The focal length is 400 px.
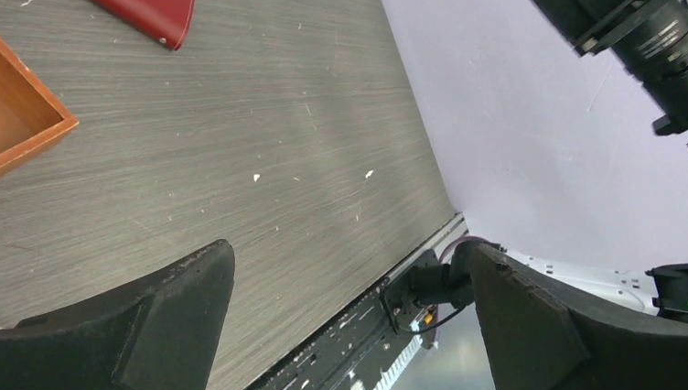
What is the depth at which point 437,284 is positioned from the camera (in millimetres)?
598

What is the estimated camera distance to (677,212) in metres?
0.679

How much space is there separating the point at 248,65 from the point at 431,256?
0.459 metres

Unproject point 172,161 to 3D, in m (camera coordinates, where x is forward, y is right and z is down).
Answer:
(0.376, -0.161, -0.031)

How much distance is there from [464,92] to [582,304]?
0.807 metres

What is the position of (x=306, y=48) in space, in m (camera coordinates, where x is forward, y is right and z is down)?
(0.589, -0.054, -0.217)

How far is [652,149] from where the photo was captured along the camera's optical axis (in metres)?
0.676

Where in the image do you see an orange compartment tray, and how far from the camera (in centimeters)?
[24, 128], 28.5 centimeters

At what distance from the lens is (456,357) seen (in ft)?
2.337

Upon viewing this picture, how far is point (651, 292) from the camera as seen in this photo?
1.594 ft

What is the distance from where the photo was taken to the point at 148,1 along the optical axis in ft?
1.212

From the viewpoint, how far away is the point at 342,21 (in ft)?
2.273

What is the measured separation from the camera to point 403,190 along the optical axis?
715 mm

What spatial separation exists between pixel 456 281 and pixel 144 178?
0.427 metres

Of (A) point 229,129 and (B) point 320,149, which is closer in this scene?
(A) point 229,129

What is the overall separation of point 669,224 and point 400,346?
545 millimetres

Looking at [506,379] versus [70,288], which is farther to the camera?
[70,288]

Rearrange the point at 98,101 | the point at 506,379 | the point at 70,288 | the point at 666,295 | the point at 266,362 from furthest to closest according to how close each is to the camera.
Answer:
the point at 666,295 > the point at 266,362 > the point at 98,101 > the point at 70,288 > the point at 506,379
